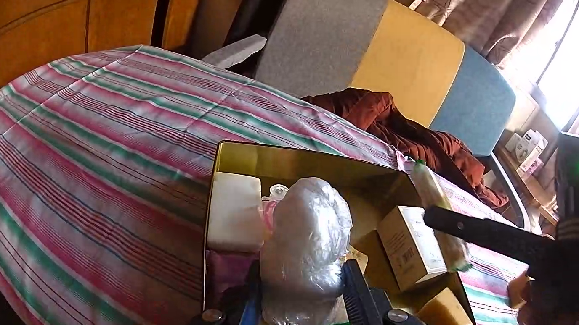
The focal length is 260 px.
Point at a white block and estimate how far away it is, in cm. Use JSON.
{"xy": [234, 211], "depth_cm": 26.1}
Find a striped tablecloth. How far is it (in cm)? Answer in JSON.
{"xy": [99, 140], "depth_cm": 27.8}
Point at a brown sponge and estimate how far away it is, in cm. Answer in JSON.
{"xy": [516, 289], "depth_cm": 35.6}
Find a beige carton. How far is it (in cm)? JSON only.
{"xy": [413, 247], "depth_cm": 27.2}
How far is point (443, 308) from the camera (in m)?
0.213
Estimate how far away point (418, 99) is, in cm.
91.6
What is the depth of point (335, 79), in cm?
93.3
